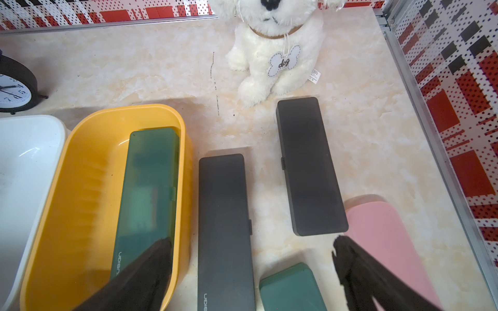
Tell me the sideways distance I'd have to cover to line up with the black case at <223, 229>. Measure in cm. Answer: Roughly 3.8 centimetres to the left.
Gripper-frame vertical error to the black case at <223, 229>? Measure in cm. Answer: Move 10.0 centimetres down.
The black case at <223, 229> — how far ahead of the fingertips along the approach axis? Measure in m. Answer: 0.102 metres more.
